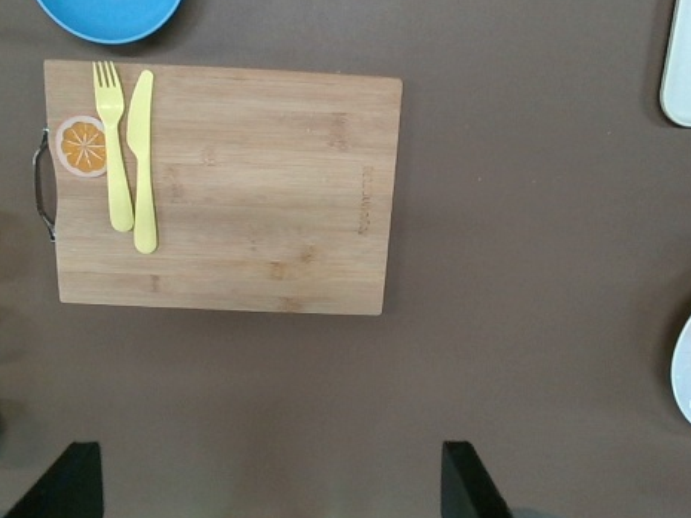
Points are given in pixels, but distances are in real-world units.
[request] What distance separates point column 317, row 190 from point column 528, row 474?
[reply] 422 millimetres
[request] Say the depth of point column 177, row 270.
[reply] 574 millimetres
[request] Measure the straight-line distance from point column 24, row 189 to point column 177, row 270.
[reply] 169 millimetres
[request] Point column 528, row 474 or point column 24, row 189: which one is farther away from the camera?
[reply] point column 528, row 474
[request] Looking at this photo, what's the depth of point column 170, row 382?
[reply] 619 millimetres
